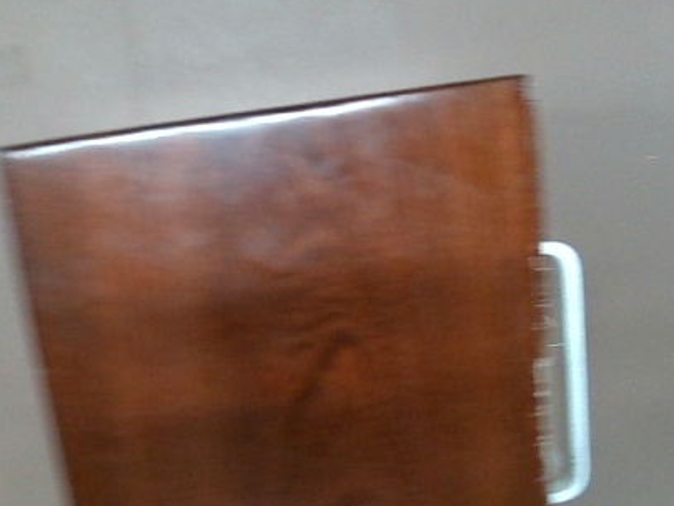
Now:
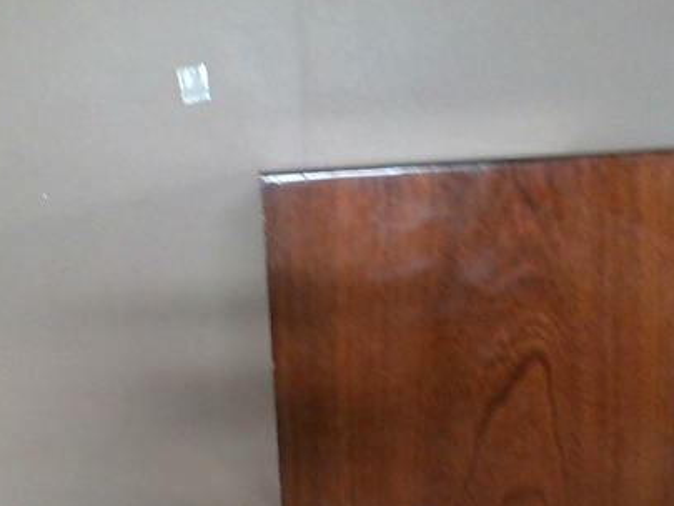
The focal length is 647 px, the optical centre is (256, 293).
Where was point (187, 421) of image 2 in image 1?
[48, 439]
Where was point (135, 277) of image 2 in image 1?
out of view
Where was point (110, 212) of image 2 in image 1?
out of view
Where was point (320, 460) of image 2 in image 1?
[110, 478]
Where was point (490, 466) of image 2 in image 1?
[308, 472]
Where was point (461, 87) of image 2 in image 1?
[306, 47]
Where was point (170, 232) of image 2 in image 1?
[5, 232]
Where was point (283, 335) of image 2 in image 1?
[46, 336]
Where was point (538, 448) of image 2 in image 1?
[361, 447]
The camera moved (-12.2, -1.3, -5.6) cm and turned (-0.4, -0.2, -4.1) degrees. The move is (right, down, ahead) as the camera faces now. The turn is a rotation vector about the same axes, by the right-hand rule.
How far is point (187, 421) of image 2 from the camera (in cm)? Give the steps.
Same point in image 1: (48, 439)
Lens distortion: small
With the camera's turn undone = (48, 439) rotated by (0.4, 0.2, 4.1) degrees = (41, 419)
Parallax in x = 41 - 187 = -146 px
Pixels from centre = 41 - 256 = -215 px
Depth = (focal length · move right - pixels from centre · move ahead) / parallax = (647 · (-12.2) - (-215) · (-5.6)) / (-146) = (-7893.4 - 1204) / (-146) = -9097.4 / (-146) = 62.3 cm
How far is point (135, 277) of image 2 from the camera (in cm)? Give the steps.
Same point in image 1: out of view, so can't triangulate
Depth by eye ≈ 59.2 cm
